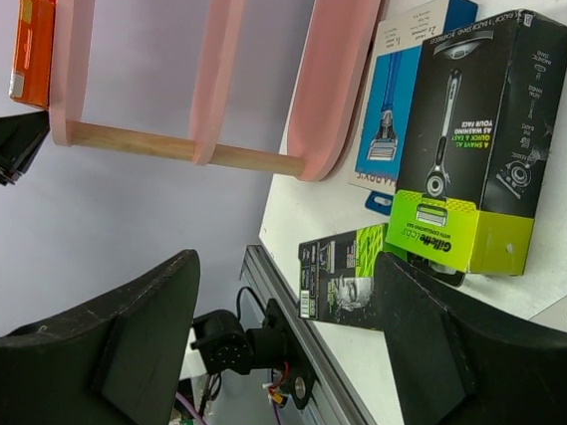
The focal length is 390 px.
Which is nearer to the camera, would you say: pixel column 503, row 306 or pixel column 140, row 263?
pixel column 503, row 306
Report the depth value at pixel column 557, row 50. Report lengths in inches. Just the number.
10.5
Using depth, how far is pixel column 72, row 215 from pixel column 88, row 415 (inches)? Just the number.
29.9
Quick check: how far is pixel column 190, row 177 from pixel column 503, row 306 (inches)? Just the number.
24.3
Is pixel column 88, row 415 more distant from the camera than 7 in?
no
